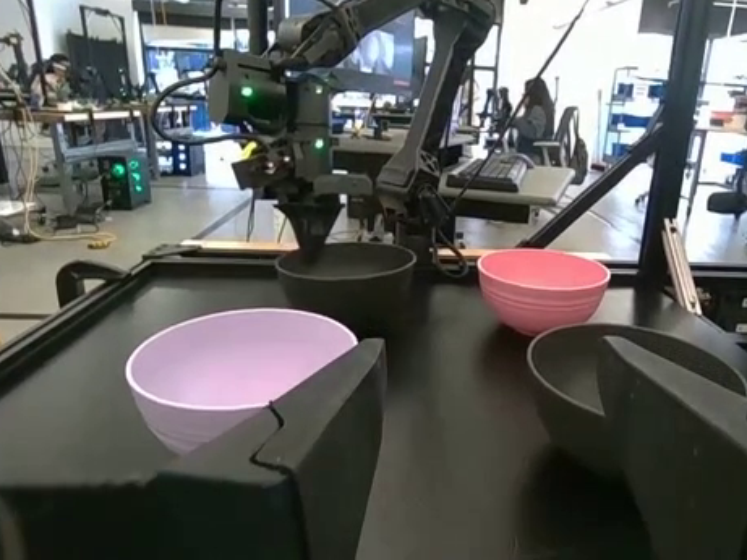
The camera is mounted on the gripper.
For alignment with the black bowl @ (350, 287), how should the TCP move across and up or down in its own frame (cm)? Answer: left 10.8 cm, then down 13.8 cm
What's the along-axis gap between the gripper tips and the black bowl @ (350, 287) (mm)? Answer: 396 mm
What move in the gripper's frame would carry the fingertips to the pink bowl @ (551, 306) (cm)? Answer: right 9.8 cm, then down 16.2 cm, then forward 40.4 cm
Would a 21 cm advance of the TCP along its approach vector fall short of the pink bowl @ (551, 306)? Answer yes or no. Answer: yes
